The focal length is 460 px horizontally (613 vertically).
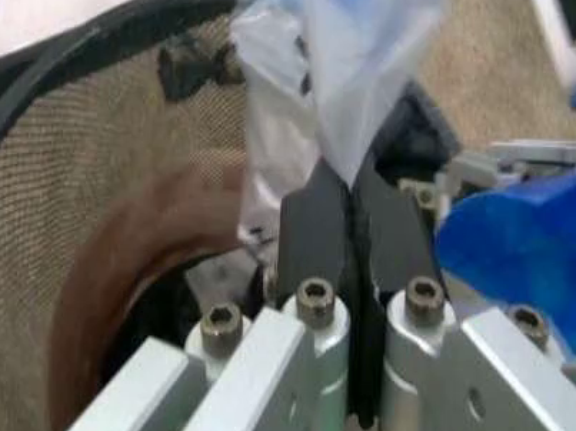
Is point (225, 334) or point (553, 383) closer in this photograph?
point (553, 383)

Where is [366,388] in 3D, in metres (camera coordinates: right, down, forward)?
(0.017, 0.028, 0.101)

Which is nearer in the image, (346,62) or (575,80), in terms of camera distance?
(346,62)

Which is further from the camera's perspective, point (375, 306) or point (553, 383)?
point (375, 306)

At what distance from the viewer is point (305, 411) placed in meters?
0.085

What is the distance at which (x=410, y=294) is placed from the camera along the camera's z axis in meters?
0.088

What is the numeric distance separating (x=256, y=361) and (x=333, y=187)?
0.058 metres

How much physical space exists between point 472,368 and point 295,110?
8.5cm

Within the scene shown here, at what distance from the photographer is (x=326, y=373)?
0.088 meters

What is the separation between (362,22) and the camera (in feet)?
0.452

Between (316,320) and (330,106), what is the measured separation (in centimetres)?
5.8

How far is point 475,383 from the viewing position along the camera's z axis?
0.247 feet

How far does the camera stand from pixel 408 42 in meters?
0.134

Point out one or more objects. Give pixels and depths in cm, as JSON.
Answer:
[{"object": "garbage bag", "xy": [340, 49], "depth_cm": 13.6}]

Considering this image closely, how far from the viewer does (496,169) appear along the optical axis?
16.9 cm

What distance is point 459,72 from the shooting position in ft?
2.011

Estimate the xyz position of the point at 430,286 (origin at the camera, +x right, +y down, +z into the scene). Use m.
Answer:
(0.028, 0.010, 0.091)

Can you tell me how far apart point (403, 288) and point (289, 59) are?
0.072 metres
